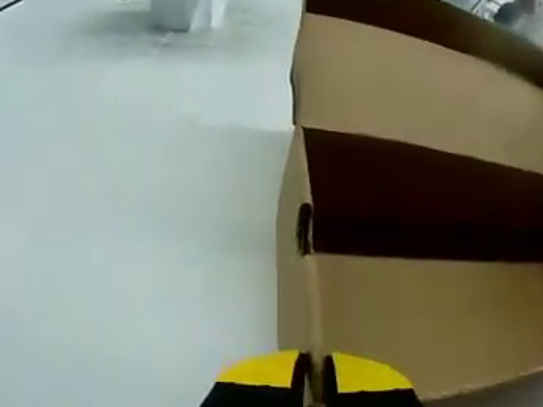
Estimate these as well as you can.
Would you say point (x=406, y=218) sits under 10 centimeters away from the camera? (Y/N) N
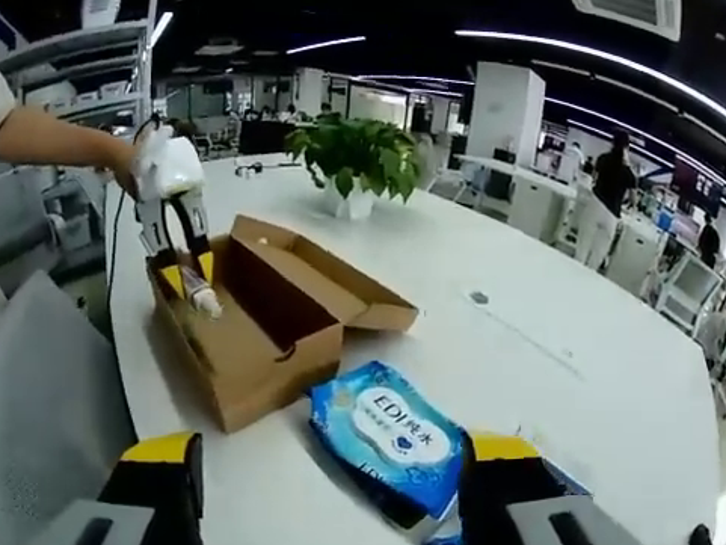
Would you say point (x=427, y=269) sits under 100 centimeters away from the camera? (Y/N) Y
